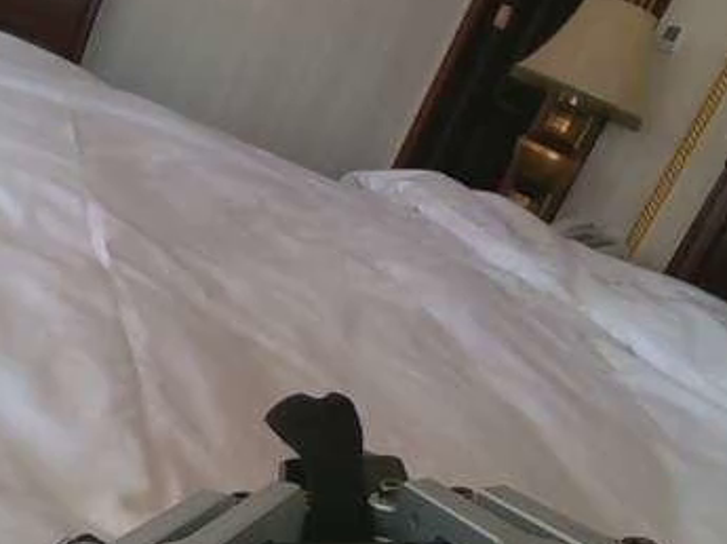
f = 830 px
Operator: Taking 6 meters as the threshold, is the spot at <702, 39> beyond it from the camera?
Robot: no
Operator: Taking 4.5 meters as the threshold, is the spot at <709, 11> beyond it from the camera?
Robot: no
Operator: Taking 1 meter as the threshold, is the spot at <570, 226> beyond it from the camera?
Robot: yes
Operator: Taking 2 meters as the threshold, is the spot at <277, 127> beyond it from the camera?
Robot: yes
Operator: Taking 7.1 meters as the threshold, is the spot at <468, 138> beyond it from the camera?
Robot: no
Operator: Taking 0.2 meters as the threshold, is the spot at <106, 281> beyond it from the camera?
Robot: yes
